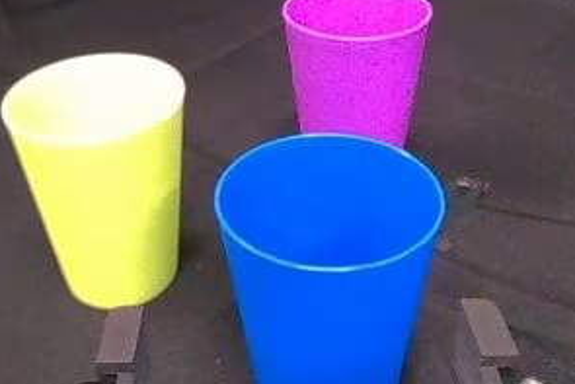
how wide is the yellow-green cup at (57, 115), more than 2.7 inches? Nope.
How long is it, the yellow-green cup at (57, 115) in inches? 3.7
Which has more distance from the camera: the blue cup at (330, 217) or the purple cup at (347, 80)? purple cup
